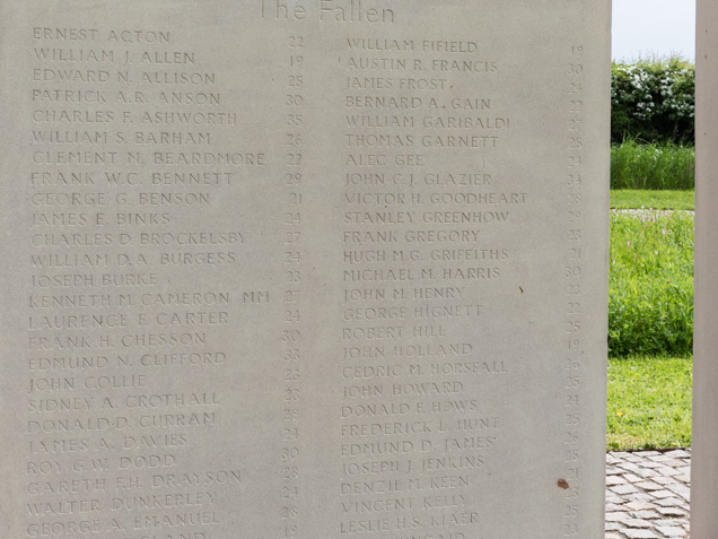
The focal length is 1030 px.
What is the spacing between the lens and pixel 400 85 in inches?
134

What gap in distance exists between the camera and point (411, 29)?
3.41m

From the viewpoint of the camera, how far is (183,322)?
327cm

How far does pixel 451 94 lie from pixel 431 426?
113 cm

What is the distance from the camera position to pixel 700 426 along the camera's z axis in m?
4.29

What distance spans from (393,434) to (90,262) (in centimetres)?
116

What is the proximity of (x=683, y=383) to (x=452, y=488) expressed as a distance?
15.0 feet

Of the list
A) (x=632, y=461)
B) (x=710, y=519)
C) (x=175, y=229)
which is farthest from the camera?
(x=632, y=461)

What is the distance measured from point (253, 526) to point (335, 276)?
865 millimetres

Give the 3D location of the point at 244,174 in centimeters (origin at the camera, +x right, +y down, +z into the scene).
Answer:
(-37, -30, 329)

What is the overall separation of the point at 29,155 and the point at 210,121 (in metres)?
0.56

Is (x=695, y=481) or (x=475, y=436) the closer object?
(x=475, y=436)

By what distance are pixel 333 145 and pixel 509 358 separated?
3.18ft

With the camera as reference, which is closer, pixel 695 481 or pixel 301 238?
pixel 301 238

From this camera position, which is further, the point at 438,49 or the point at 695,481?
the point at 695,481

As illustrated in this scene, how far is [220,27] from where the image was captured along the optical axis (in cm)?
322

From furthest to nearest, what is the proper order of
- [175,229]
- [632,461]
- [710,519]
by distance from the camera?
[632,461]
[710,519]
[175,229]

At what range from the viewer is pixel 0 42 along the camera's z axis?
305 cm

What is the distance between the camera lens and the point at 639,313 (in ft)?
28.2

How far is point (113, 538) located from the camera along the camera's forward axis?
3.29 metres

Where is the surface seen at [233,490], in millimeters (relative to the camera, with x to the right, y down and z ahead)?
(-412, 723, 3376)

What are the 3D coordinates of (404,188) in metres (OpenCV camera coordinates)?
(0.15, -0.27, 3.45)

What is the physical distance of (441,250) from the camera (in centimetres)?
350
